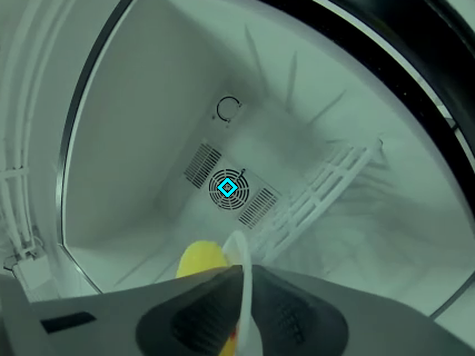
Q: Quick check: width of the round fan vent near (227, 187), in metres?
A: Close to 0.084 metres.
